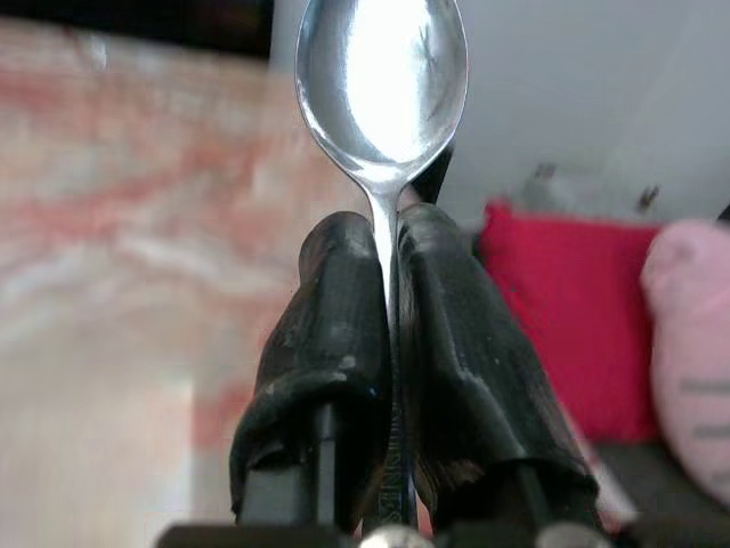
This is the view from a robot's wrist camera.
Prompt: Depth ordering question: the point at (147, 283) in front of the point at (156, 168) relative to the camera? Return a boolean.
Response: true

Prompt: From where this photo was taken, how far away is the point at (69, 152)? Round it. Answer in a sentence.
Response: The camera is separated from the point at (69, 152) by 0.40 m.

Prompt: Depth reading at the point at (89, 187)? Round it. Answer in a sentence.
Response: Measured from the camera, the point at (89, 187) is 0.36 m away.

Prompt: Which has more distance from the camera: the point at (181, 121) or the point at (55, 187)? Answer in a sentence.
Response: In this photo, of the point at (55, 187) and the point at (181, 121), the more distant one is the point at (181, 121).

Prompt: How far from the camera would you say the point at (38, 330) is? Round it. Answer in a sentence.
Response: From the viewpoint of this photo, the point at (38, 330) is 0.24 m away.

